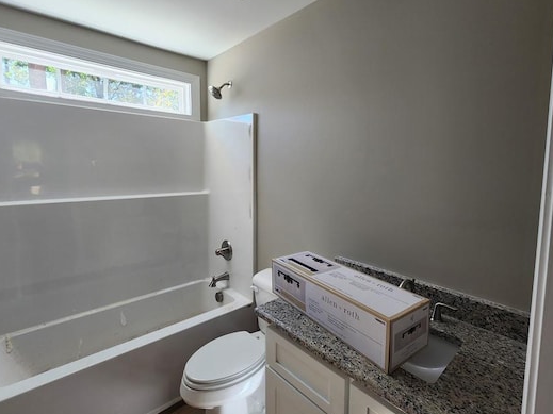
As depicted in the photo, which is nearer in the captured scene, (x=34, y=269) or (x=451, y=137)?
(x=451, y=137)

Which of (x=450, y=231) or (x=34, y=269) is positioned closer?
(x=450, y=231)

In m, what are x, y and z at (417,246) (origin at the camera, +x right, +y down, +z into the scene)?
(0.64, 0.18, 1.19)

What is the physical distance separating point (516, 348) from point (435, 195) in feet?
1.93

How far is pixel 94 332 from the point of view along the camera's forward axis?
221 centimetres

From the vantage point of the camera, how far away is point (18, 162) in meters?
1.91

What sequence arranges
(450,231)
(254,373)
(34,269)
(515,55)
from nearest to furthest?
1. (515,55)
2. (450,231)
3. (254,373)
4. (34,269)

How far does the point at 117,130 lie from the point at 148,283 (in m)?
1.26

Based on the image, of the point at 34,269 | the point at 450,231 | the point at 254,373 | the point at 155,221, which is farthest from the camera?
the point at 155,221

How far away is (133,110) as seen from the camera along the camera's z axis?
92.6 inches

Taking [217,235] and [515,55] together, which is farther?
[217,235]

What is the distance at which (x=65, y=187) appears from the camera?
6.79ft

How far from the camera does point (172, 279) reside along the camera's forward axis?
2.53 metres

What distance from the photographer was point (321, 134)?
153 cm

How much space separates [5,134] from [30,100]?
0.85ft

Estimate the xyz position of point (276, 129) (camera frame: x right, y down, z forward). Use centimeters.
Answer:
(1, -53, 182)

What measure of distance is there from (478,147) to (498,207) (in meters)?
0.23

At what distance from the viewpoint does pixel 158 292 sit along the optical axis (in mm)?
2460

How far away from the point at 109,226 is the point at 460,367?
233cm

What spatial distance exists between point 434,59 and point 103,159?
7.45 feet

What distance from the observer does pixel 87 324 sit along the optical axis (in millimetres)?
2183

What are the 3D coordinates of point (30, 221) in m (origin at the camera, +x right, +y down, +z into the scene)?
(-1.59, 0.09, 1.95)

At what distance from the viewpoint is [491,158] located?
0.93 meters
